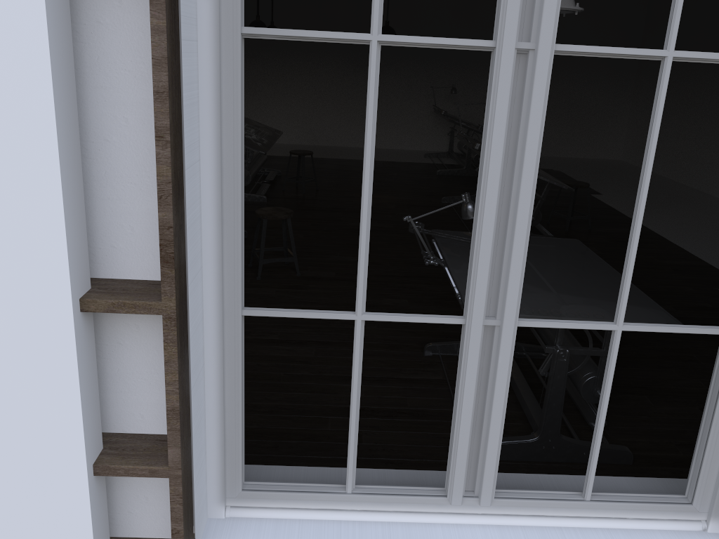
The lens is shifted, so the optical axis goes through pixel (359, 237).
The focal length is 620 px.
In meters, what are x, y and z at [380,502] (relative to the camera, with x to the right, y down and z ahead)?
(0.06, 0.71, 1.65)

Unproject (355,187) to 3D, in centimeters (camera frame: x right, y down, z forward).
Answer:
(-5, -69, 867)

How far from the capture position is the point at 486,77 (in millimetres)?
12124

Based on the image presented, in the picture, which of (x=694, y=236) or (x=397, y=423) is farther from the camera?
(x=694, y=236)

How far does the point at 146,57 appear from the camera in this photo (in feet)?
4.39

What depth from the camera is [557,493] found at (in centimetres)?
171

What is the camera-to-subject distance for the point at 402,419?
321 cm

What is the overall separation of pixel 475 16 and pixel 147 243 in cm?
1148

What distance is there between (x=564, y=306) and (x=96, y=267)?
199 cm

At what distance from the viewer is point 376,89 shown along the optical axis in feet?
4.54

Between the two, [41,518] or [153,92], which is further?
[41,518]

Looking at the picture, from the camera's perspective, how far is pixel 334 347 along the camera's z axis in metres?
3.95

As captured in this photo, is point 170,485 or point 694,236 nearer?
point 170,485

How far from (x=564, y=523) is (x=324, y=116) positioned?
36.5ft

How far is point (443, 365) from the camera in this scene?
12.3 ft

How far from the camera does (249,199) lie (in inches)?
298

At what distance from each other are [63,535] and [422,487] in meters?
0.91

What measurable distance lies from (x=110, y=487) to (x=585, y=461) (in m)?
2.18

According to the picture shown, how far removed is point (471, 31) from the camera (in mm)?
11877

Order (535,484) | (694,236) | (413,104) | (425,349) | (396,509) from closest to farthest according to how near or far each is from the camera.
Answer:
(396,509) → (535,484) → (425,349) → (694,236) → (413,104)

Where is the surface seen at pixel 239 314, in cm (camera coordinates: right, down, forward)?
(-29, 19, 150)

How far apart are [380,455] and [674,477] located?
1.35 metres

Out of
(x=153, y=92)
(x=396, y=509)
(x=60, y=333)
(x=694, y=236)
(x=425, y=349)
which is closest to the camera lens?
(x=153, y=92)
